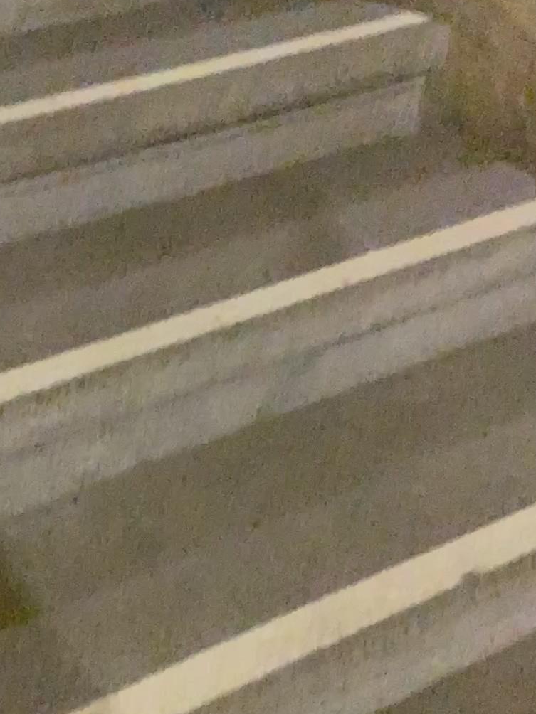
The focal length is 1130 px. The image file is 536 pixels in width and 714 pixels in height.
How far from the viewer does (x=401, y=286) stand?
1301mm

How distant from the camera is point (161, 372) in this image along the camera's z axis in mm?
1162

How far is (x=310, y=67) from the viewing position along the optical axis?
1504 mm

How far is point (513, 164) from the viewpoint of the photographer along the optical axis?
1551 mm

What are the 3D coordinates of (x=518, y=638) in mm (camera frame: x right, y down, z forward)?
(272, 307, 1236)

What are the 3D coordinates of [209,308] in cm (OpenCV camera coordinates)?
(-6, -5, 123)

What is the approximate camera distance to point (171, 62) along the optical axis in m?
1.47

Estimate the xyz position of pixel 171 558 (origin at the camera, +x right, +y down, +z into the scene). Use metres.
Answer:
(-0.10, 0.20, 1.12)

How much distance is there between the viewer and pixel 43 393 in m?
1.11

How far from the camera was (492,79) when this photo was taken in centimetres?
152

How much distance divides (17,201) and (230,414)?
0.37 m

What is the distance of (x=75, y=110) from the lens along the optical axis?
4.48 feet

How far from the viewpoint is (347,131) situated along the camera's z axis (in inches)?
61.3

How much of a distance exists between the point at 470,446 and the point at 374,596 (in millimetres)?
284
